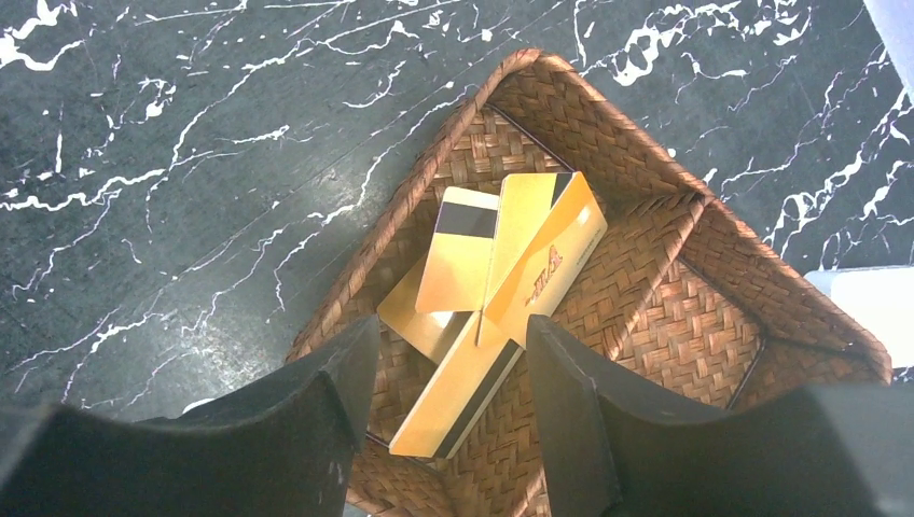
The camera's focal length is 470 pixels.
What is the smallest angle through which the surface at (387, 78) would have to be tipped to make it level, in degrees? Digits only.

0

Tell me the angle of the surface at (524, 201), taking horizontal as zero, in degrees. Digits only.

30

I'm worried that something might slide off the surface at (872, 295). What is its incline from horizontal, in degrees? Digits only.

1

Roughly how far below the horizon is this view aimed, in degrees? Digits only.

75

